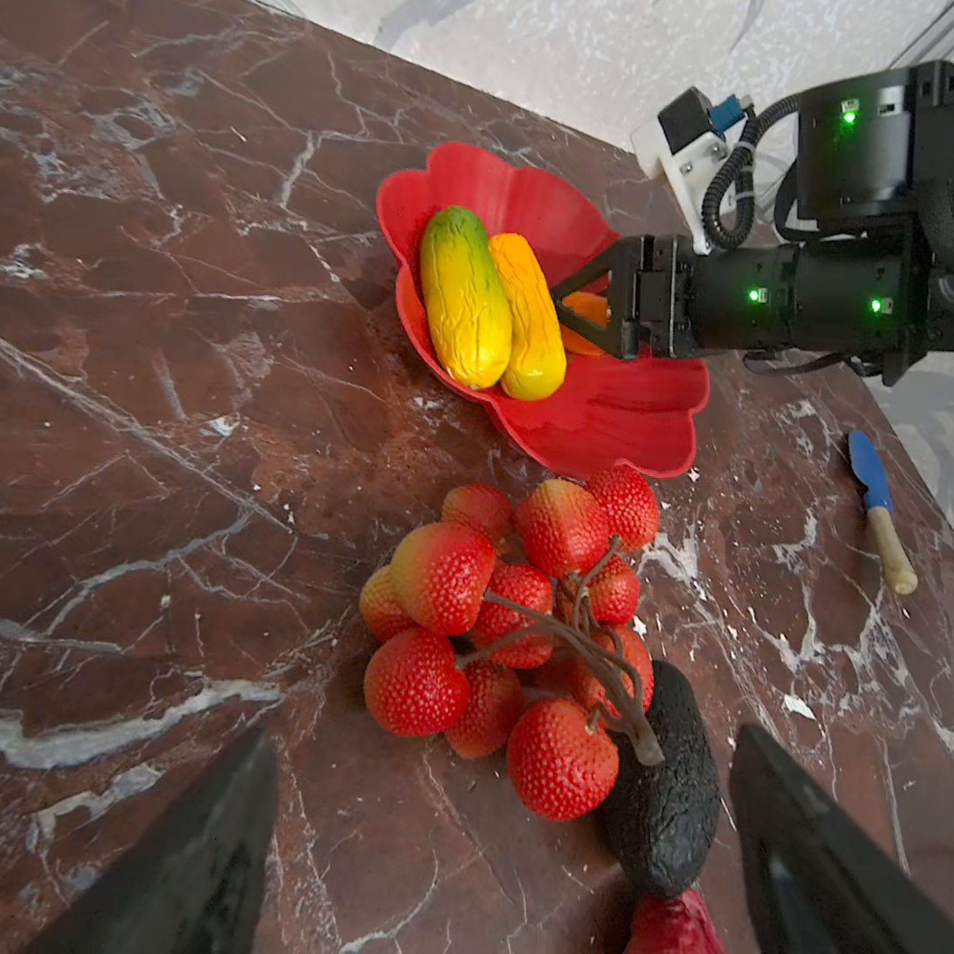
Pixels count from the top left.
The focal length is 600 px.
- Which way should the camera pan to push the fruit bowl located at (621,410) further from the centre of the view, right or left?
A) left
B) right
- A) left
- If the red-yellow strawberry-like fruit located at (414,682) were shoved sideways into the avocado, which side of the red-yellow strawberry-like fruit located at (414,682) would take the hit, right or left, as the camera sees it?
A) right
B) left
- A) right
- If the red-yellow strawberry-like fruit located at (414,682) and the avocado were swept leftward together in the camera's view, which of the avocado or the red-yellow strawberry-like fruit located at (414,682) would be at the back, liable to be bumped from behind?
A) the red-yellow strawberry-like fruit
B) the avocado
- B) the avocado
